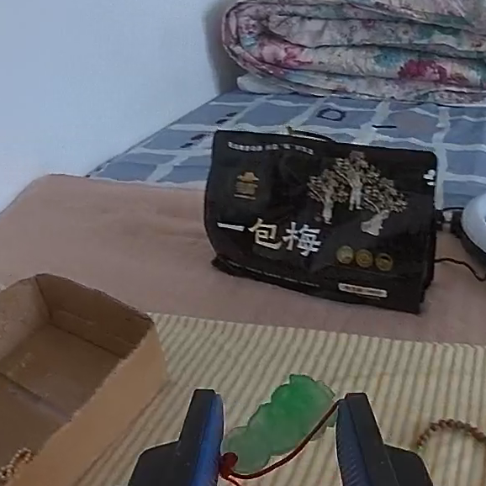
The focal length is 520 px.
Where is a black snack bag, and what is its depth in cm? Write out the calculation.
Location: (319, 233)
Edges: (310, 294), (332, 140)
Apparent size = sqrt((332 - 310)**2 + (294 - 140)**2) = 156 px
Real size ~ 15.2 cm
Depth = focal length * real size / apparent size = 520 * 15.2 / 156 = 50.7 cm
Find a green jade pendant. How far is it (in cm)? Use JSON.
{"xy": [282, 426], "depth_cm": 12.2}
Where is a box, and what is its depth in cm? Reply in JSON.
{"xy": [134, 359], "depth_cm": 36.3}
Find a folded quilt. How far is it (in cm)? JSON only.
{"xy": [378, 35], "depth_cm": 109.3}
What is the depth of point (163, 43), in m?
1.044
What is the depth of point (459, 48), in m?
1.032
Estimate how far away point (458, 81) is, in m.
1.082
